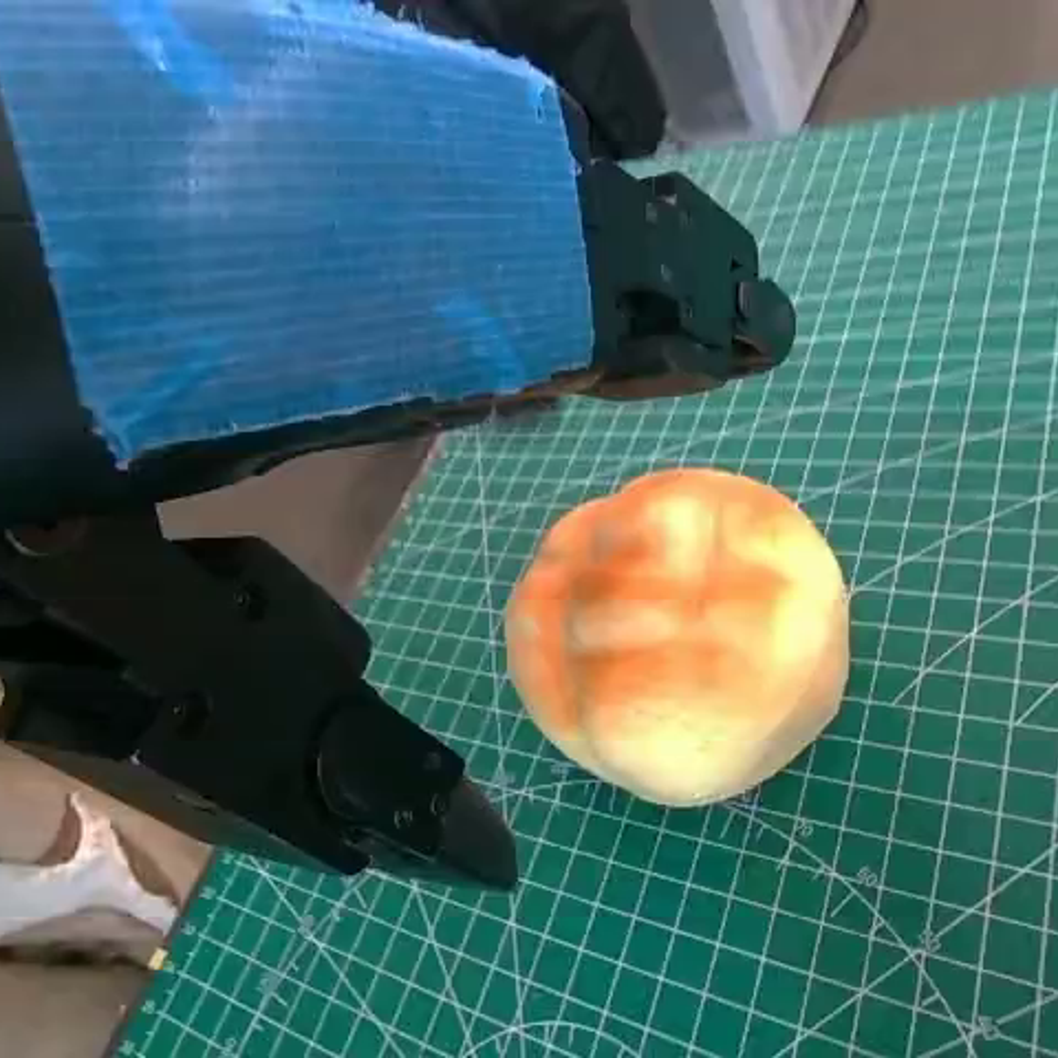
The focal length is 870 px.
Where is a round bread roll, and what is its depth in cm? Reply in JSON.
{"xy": [679, 633], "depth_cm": 16.9}
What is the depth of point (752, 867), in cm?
18.1
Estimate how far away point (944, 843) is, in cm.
16.9
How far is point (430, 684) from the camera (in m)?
0.247
